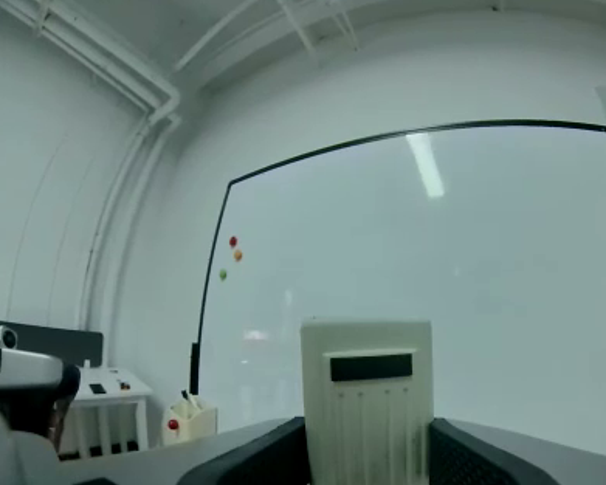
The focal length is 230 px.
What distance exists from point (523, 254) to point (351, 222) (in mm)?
354

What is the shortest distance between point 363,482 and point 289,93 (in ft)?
6.35

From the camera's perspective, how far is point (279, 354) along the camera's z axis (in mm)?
518

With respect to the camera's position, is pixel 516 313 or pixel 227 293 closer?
pixel 516 313

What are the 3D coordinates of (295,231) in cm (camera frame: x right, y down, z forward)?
(-2.0, -2.8, 61.9)

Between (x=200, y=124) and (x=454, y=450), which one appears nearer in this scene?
(x=454, y=450)

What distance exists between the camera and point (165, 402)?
4.100 feet

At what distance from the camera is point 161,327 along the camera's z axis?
1.48 metres

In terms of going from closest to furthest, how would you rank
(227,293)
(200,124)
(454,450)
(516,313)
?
(454,450), (516,313), (227,293), (200,124)

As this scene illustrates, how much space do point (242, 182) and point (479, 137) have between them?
725 millimetres

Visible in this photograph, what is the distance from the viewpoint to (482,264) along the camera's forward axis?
1.069 ft

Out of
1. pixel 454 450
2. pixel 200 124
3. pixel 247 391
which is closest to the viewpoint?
pixel 454 450

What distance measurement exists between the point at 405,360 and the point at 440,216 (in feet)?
1.35

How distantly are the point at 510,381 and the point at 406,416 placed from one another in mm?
353

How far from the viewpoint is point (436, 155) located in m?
0.46

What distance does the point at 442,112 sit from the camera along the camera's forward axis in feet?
2.93

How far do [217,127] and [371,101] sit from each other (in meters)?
1.39

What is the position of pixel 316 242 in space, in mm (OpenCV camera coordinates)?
(32, -1, 563)

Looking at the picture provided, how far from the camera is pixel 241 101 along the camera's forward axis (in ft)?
6.64

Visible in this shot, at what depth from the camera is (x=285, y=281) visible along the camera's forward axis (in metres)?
0.58

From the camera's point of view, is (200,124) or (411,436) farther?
(200,124)

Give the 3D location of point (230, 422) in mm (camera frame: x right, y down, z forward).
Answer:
(-238, 479, 554)

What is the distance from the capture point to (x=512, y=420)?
0.643 feet
